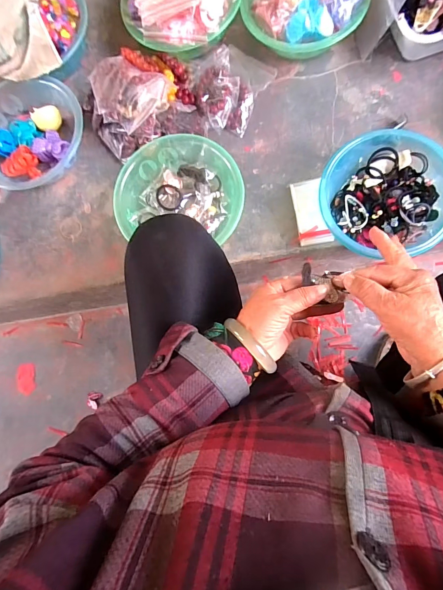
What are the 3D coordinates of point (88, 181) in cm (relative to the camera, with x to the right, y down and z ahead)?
(-27.7, -23.5, 73.0)

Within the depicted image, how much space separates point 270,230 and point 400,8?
17.41 inches

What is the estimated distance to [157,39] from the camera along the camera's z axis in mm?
672

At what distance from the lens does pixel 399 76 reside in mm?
677

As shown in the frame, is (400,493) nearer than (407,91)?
Yes

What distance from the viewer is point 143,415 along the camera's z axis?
30.2 centimetres

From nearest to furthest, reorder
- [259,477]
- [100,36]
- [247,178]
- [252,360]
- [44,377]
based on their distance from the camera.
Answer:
[259,477], [252,360], [247,178], [100,36], [44,377]

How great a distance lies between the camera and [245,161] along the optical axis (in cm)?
68.9

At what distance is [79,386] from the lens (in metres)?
0.848

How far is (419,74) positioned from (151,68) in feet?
1.734

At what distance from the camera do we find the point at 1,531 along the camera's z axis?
0.636ft

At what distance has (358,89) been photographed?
2.233 ft

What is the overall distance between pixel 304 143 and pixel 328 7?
21.8 cm

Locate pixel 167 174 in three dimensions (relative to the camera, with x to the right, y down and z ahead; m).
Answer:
(-0.100, -0.226, 0.652)

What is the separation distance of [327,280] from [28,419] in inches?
33.79

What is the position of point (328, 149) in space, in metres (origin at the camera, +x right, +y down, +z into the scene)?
(0.213, -0.283, 0.665)

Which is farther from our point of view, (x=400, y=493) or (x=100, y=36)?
(x=100, y=36)

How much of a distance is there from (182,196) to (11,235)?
38.4 cm

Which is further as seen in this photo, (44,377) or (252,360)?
(44,377)

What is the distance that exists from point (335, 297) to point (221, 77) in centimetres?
54.3

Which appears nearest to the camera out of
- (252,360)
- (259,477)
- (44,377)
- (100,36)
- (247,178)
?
(259,477)

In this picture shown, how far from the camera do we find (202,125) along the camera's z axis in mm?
687

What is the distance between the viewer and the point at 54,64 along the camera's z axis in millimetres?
692
